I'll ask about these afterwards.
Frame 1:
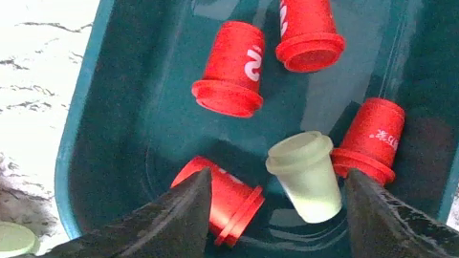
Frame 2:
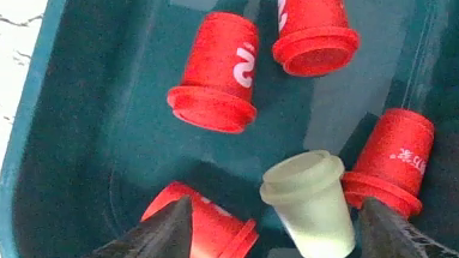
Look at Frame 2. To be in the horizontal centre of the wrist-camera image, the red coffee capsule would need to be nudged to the left.
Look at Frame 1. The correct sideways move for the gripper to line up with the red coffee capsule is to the right.
